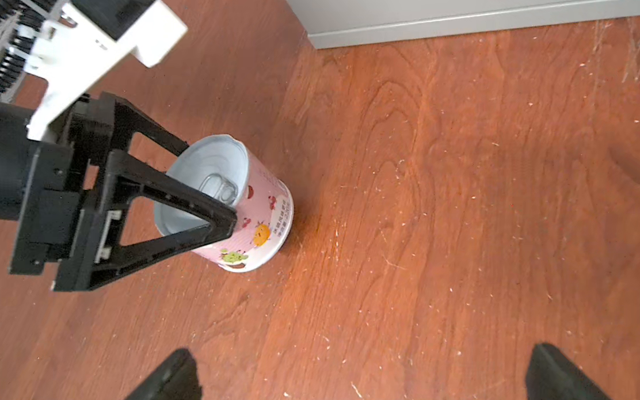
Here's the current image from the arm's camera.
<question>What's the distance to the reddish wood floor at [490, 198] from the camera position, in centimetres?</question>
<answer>Approx. 27.2 centimetres</answer>
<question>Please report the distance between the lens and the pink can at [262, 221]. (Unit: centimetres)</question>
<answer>Approx. 27.6 centimetres</answer>
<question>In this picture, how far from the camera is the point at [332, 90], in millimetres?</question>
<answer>Approx. 367 millimetres</answer>
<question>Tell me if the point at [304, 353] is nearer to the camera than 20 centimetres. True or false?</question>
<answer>False</answer>
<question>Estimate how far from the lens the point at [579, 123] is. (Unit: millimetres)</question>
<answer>Approx. 255 millimetres</answer>
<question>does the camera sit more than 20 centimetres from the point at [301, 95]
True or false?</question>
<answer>True</answer>
